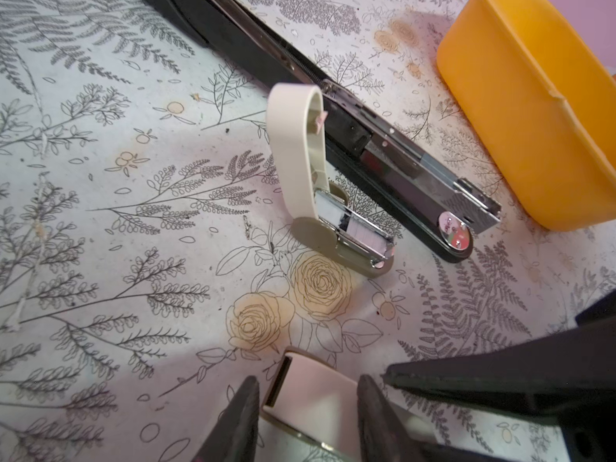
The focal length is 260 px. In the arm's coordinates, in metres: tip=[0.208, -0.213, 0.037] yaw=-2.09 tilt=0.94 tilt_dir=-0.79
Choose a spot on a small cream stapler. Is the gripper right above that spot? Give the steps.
Small cream stapler: pixel (309, 390)
Where the gripper would land: (305, 390)
Offset right in the picture ≈ 0.001 m
Offset up in the picture ≈ 0.000 m
Picture right, in the arm's axes = (cos(yaw), sin(yaw)) = (cos(-2.09), sin(-2.09)) = (-0.496, -0.868)
Picture up, in the arm's axes = (-sin(yaw), cos(yaw)) = (0.868, -0.496)
Move = offset right × picture right + offset up × picture up = 0.001 × (-0.496, -0.868) + 0.000 × (0.868, -0.496) = (0.000, -0.001) m
Target = tip + move = (0.208, -0.213) + (0.000, -0.001) = (0.208, -0.214) m
Distance to move = √(0.000² + (-0.001)²) = 0.001 m
Lined up (within 0.02 m)? 0.001 < 0.02, so yes
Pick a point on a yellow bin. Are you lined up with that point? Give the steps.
Yellow bin: pixel (553, 136)
Where the gripper would land: (305, 390)
Offset right in the picture ≈ 0.199 m
Offset up in the picture ≈ 0.159 m
Picture right, in the arm's axes = (cos(yaw), sin(yaw)) = (cos(-2.09), sin(-2.09)) = (-0.496, -0.868)
Picture up, in the arm's axes = (-sin(yaw), cos(yaw)) = (0.868, -0.496)
Move = offset right × picture right + offset up × picture up = 0.199 × (-0.496, -0.868) + 0.159 × (0.868, -0.496) = (0.039, -0.252) m
Target = tip + move = (0.208, -0.213) + (0.039, -0.252) = (0.247, -0.465) m
Distance to move = √(0.039² + (-0.252)²) = 0.255 m
Lined up (within 0.02 m)? 0.255 ≥ 0.02, so no
